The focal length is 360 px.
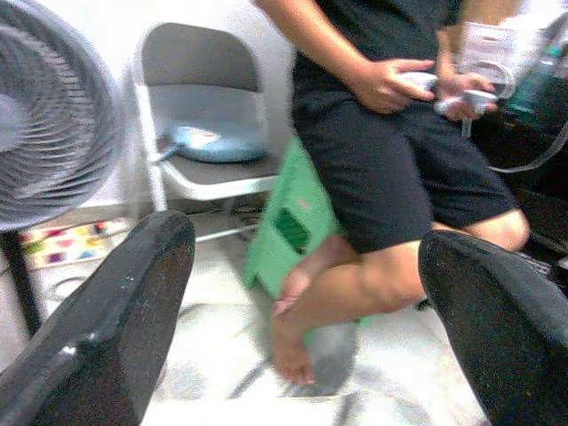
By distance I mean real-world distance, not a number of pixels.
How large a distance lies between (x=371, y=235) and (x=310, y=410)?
0.533 meters

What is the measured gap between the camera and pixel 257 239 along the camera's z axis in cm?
107.4

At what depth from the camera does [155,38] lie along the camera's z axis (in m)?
0.980

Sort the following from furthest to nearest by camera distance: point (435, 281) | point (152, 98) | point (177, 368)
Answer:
1. point (152, 98)
2. point (177, 368)
3. point (435, 281)

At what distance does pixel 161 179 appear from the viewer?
994 millimetres

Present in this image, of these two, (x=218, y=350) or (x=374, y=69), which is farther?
(x=218, y=350)

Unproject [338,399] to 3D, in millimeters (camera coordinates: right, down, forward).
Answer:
(134, 478, 922)

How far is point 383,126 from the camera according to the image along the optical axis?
2.219ft

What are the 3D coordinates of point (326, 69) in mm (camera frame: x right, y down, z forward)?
(78, -283, 709)

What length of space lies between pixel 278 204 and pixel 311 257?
205mm

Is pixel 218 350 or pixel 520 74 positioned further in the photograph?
pixel 520 74

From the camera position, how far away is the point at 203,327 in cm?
103.9

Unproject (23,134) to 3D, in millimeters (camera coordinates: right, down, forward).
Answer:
(-317, -95, 433)

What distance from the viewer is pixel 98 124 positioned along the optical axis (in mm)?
479

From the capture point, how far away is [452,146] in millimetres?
781

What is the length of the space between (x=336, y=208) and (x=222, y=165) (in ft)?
1.419

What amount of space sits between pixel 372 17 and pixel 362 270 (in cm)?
46.4

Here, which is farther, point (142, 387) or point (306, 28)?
point (306, 28)

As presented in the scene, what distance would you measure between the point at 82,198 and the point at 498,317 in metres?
0.544

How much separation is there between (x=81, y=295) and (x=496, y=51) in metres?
1.454

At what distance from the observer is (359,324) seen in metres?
1.132

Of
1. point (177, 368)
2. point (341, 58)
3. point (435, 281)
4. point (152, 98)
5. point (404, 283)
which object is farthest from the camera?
point (152, 98)

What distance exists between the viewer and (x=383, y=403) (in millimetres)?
939
